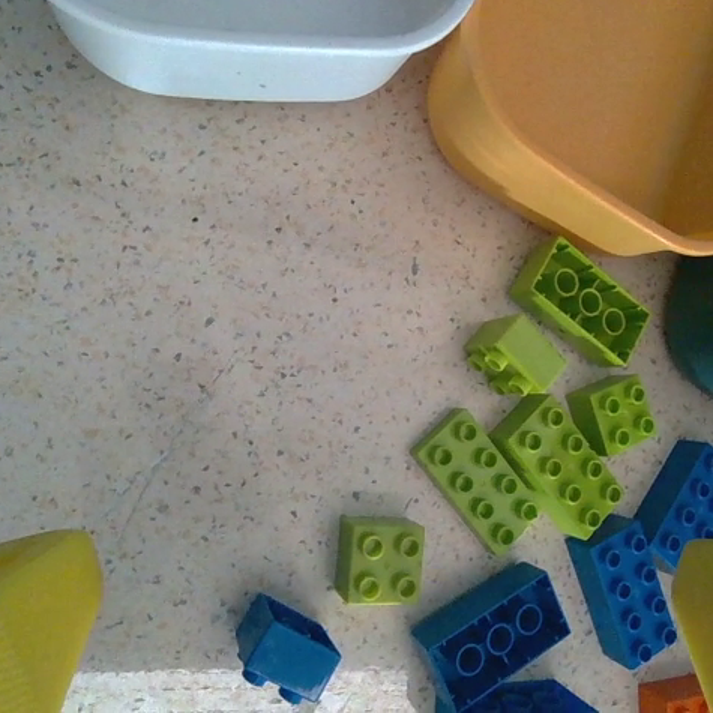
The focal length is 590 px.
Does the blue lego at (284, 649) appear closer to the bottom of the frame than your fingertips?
Yes.
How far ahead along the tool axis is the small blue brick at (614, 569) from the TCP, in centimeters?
Around 13.0 cm forward.
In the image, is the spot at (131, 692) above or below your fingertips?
The spot at (131, 692) appears below the fingertips in the image.
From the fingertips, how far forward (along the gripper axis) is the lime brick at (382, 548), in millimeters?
Approx. 105 mm.
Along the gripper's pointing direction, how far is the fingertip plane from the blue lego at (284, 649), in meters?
Something like 0.069 m.
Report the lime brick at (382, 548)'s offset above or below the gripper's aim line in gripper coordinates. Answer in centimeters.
It's 10.3 cm down in the gripper's frame.
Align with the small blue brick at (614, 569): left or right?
My answer: right.
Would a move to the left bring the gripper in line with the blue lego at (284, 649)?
yes
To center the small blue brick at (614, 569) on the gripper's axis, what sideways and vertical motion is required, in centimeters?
You'd move 10.7 cm right and 14.1 cm down.
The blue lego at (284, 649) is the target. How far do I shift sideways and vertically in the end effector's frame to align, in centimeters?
It's 3.6 cm left and 11.7 cm down.
